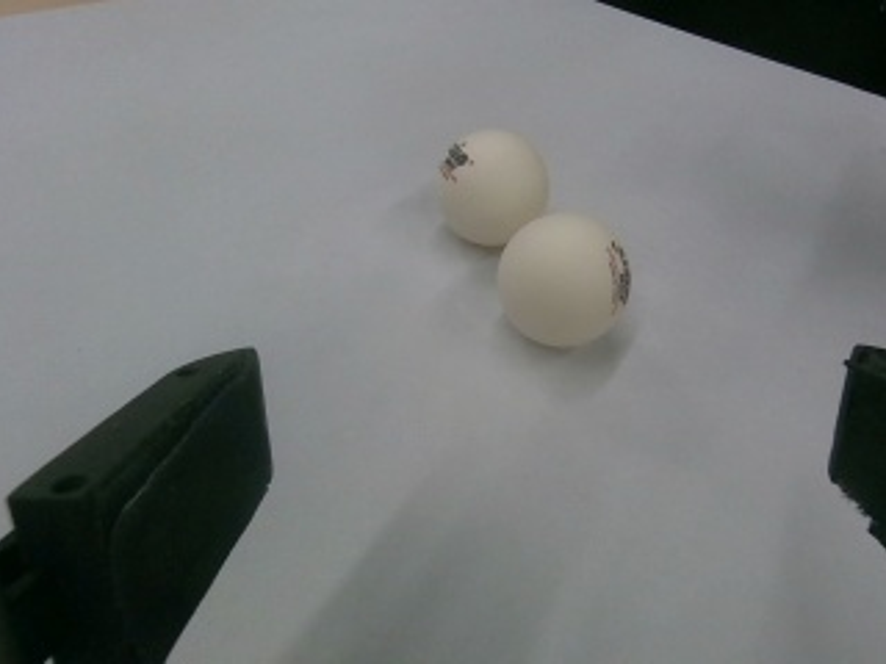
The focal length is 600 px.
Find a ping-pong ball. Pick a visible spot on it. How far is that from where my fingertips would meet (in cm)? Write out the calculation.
Where the fingertips would meet: at (539, 372), depth ≈ 11.4 cm
Ping-pong ball: at (563, 278), depth ≈ 16.4 cm
Forward = object depth - fingertip depth = 16.4 - 11.4 = 5.0 cm
Right of the fingertips ≈ 1.1 cm
Down from the fingertips ≈ -2.2 cm
Total distance = sqrt(forward^2 + right^2 + down^2) = sqrt(5.0^2 + 1.1^2 + (-2.2)^2) = 5.6 cm
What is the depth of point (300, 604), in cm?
12.8
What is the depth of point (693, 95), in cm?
35.1
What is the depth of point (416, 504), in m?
0.15
